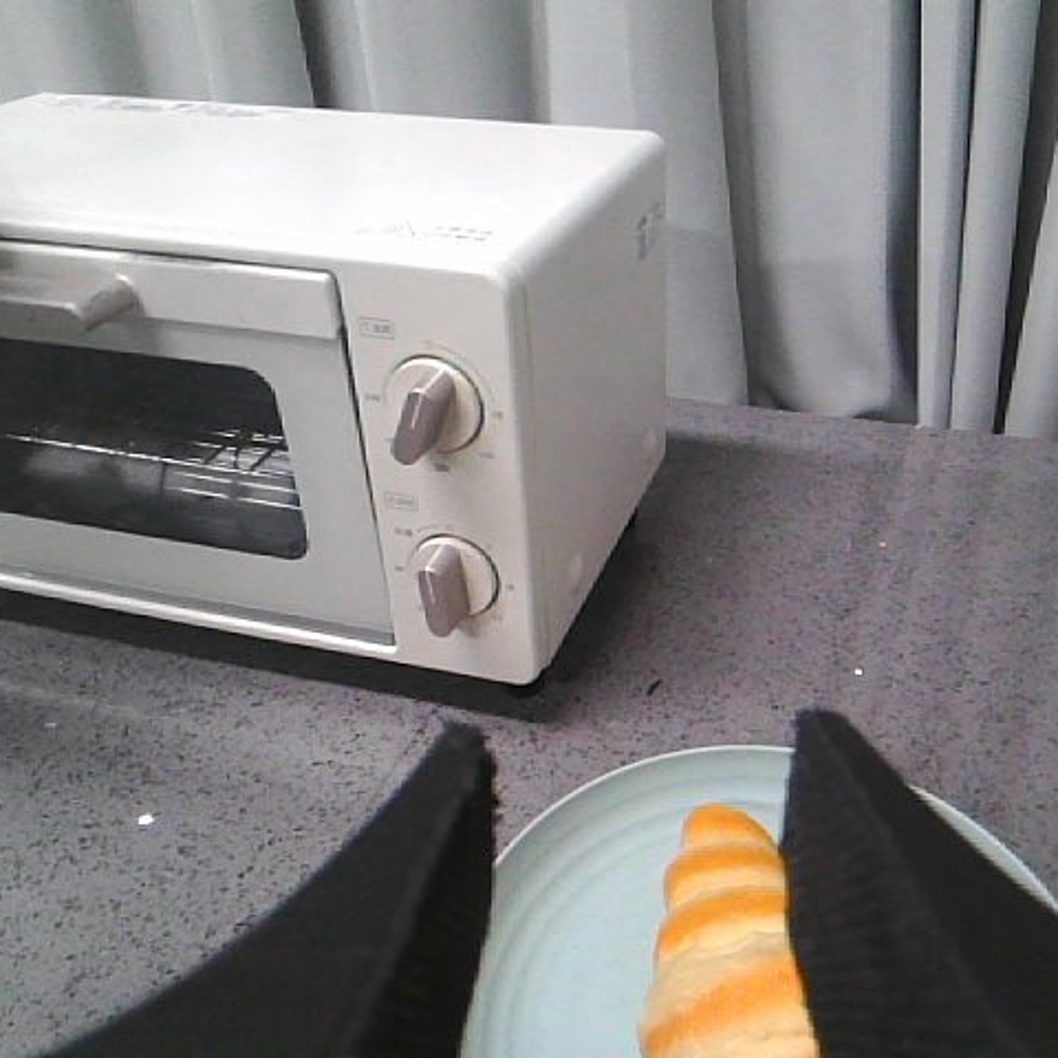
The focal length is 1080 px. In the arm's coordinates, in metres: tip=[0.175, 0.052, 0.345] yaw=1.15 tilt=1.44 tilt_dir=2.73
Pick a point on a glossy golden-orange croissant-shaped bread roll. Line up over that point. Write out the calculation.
Glossy golden-orange croissant-shaped bread roll: at (726, 990)
Spot straight below the gripper: below the image
Gap right in the image ≈ 0.014 m
Gap up in the image ≈ 0.117 m
Image right, in the arm's axes = (cos(yaw), sin(yaw)) = (cos(1.15), sin(1.15)) = (0.408, 0.913)
Image up, in the arm's axes = (-sin(yaw), cos(yaw)) = (-0.913, 0.408)
Move = gap right × image right + gap up × image up = 0.014 × (0.408, 0.913) + 0.117 × (-0.913, 0.408) = (-0.101, 0.061) m
New position = tip + move = (0.175, 0.052) + (-0.101, 0.061) = (0.074, 0.113) m
Length of the move = √((-0.101)² + 0.061²) = 0.118 m
Lined up already (within 0.02 m)? 0.118 ≥ 0.02, so no
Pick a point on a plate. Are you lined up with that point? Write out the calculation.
Plate: at (565, 964)
Spot straight below the gripper: below the image
Gap right in the image ≈ -0.036 m
Gap up in the image ≈ 0.156 m
Image right, in the arm's axes = (cos(yaw), sin(yaw)) = (cos(1.15), sin(1.15)) = (0.408, 0.913)
Image up, in the arm's axes = (-sin(yaw), cos(yaw)) = (-0.913, 0.408)
Move = gap right × image right + gap up × image up = -0.036 × (0.408, 0.913) + 0.156 × (-0.913, 0.408) = (-0.157, 0.031) m
New position = tip + move = (0.175, 0.052) + (-0.157, 0.031) = (0.018, 0.083) m
Length of the move = √((-0.157)² + 0.031²) = 0.160 m
Lined up (within 0.02 m)? 0.160 ≥ 0.02, so no
